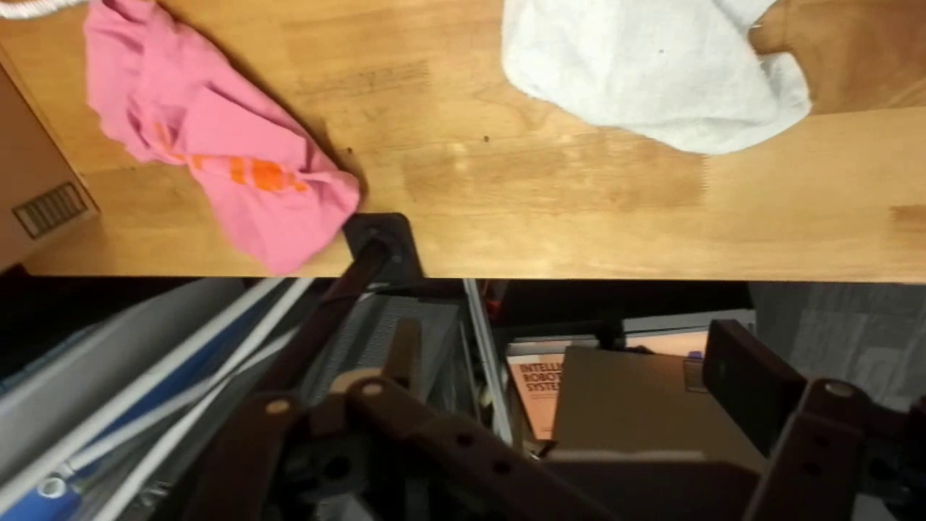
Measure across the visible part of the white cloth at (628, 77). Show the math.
True span ≈ 20.9 cm
Edges: (508, 77), (803, 77)
Apparent span = 803 − 508 = 295 px
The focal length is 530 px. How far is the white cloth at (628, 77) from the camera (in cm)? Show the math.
Depth = focal length × true span / apparent span = 530 × 20.9 / 295 = 37.5 cm
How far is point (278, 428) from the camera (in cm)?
10.0
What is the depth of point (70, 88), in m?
0.571
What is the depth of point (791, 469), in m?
0.084
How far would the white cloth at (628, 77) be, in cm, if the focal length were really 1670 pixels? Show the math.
Depth = focal length × true span / apparent span = 1670 × 20.9 / 295 = 118.3 cm
